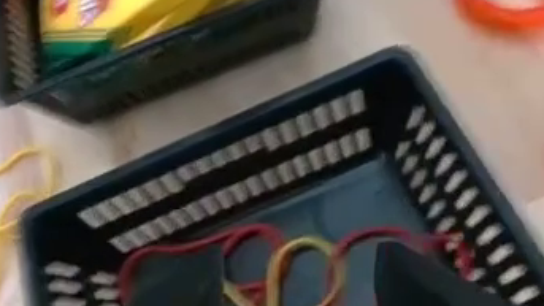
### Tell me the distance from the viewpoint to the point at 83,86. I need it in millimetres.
222 millimetres

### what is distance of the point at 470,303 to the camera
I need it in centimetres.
8 centimetres

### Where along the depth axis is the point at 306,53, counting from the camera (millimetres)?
255 millimetres

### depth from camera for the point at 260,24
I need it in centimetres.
23 centimetres

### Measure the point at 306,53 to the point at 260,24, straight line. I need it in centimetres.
4 centimetres

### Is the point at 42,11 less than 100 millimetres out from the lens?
no

